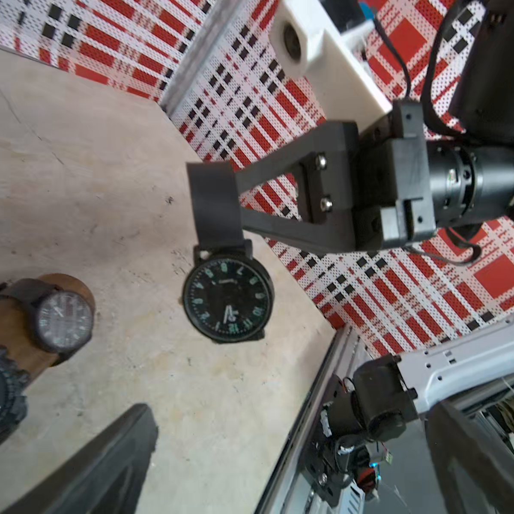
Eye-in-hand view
If the two vertical halves of the frame changed places, would the black watch at pixel (x=58, y=309) be found to the left of the centre line? Format: JSON
Answer: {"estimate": "no"}
Of the two sideways gaps around the black watch at pixel (x=58, y=309), is the gap to the left border the larger one? Format: JSON
Answer: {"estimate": "no"}
